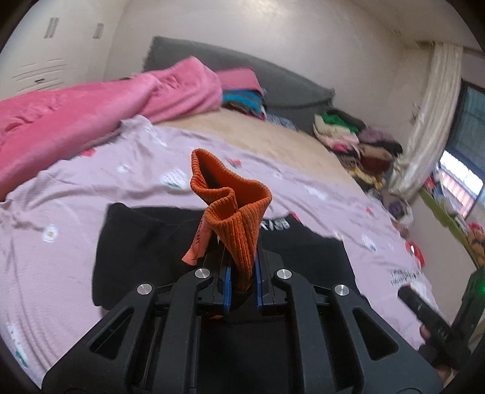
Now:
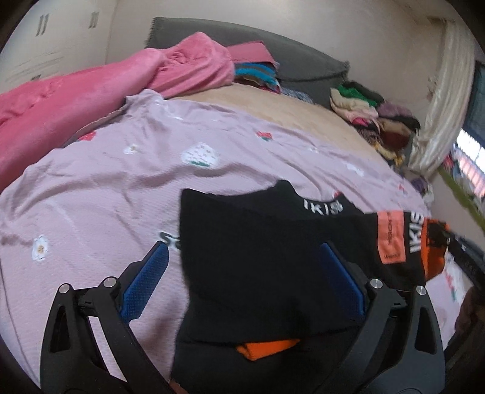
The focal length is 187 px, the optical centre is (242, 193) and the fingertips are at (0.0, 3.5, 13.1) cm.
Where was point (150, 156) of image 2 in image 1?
[137, 175]
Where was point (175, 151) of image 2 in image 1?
[156, 173]
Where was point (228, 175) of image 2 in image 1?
[193, 195]
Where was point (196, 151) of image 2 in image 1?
[172, 174]
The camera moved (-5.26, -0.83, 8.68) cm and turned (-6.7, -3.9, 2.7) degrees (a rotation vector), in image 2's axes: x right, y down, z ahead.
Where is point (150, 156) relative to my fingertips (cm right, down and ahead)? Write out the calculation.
Same point in image 1: (137, 175)
Lens distortion: too large to triangulate
Depth ≈ 29.2 cm
Right of the camera ≈ -15.9 cm
Down from the camera ≈ -6.4 cm
From the fingertips = (right, down, depth) − fingertips = (-15.9, -6.4, 29.2) − (0.0, 3.5, 13.1) = (-15.9, -9.9, 16.1) cm
Between the fingers? no
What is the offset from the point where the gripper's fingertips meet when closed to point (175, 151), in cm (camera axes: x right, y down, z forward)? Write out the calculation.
Same point in image 1: (156, 173)
Lens distortion: small
Corrected for the turn = (156, 173) rotated by (6.7, 3.9, -2.7) degrees = (168, 155)
Parallax in x = 168 − 175 = -7 px, too small to triangulate
Depth ≈ 29.6 cm
Right of the camera ≈ -11.2 cm
Down from the camera ≈ -7.0 cm
From the fingertips = (right, down, depth) − fingertips = (-11.2, -7.0, 29.6) − (0.0, 3.5, 13.1) = (-11.2, -10.5, 16.5) cm
Between the fingers? no
